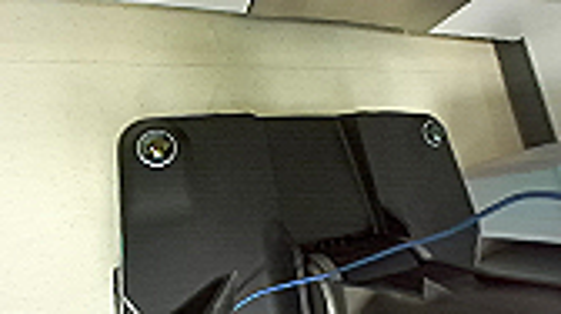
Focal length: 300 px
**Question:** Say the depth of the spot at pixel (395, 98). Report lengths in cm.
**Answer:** I'd estimate 102.5 cm.

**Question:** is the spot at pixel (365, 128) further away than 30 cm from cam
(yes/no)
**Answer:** Yes

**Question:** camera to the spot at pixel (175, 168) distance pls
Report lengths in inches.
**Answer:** 17.5 in from the camera.

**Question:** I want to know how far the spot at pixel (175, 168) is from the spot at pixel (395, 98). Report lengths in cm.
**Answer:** That's roughly 82.4 cm.

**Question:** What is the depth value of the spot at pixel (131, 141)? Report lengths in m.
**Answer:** About 0.430 m.

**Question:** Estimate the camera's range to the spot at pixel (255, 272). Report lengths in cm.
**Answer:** 42.8 cm from the camera.

